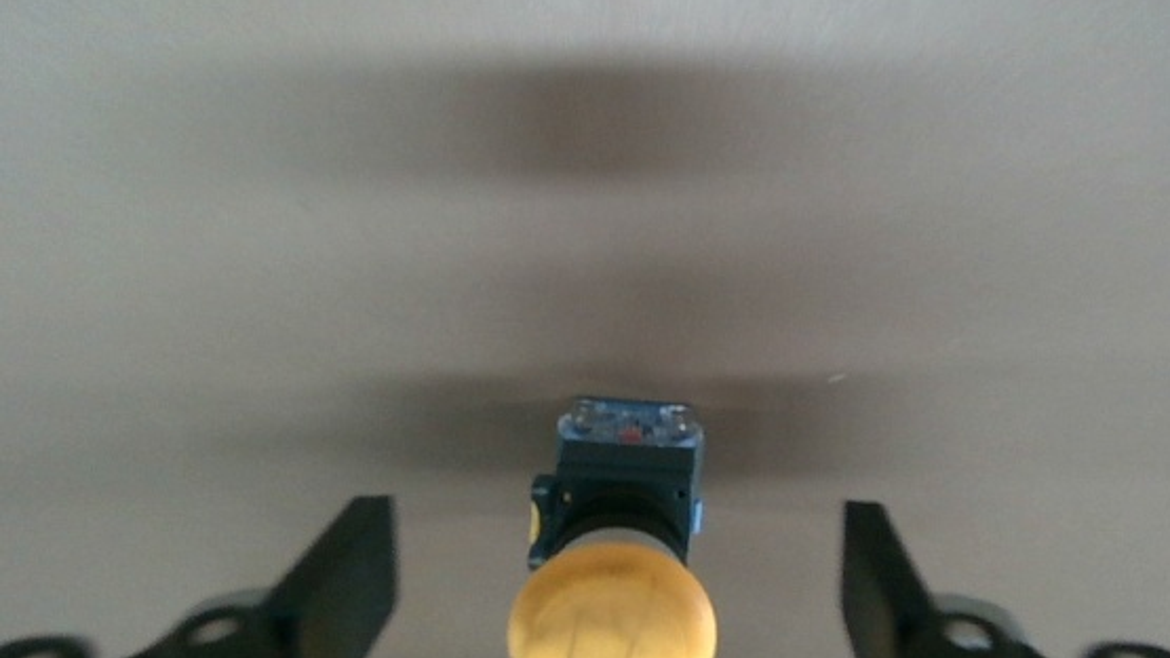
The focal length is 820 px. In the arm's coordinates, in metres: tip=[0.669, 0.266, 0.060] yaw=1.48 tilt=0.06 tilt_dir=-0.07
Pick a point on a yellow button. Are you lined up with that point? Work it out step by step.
Yellow button: pixel (614, 627)
Spot straight below the gripper: (626, 528)
Gap right in the picture ≈ -0.001 m
Gap up in the picture ≈ -0.008 m
Picture right, in the arm's axes = (cos(yaw), sin(yaw)) = (cos(1.48), sin(1.48)) = (0.091, 0.996)
Picture up, in the arm's axes = (-sin(yaw), cos(yaw)) = (-0.996, 0.091)
Move = gap right × picture right + gap up × picture up = -0.001 × (0.091, 0.996) + (-0.008) × (-0.996, 0.091) = (0.008, -0.002) m
Target = tip + move = (0.669, 0.266) + (0.008, -0.002) = (0.677, 0.264) m
Length of the move = √(0.008² + (-0.002)²) = 0.008 m
Lined up (within 0.02 m)? 0.008 < 0.02, so yes
